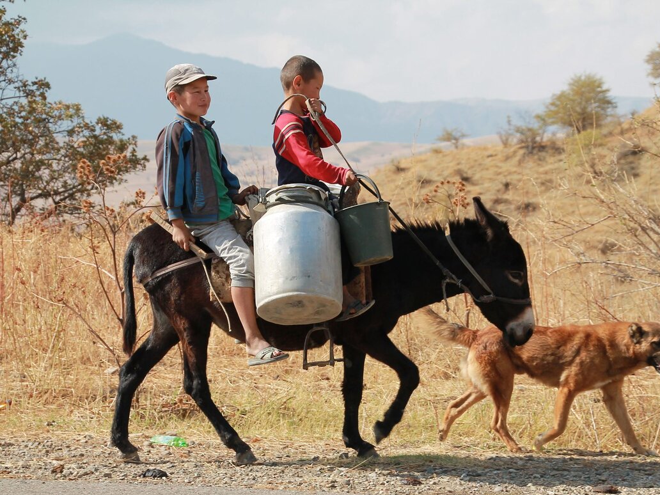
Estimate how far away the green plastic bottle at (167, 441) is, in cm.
1406.2
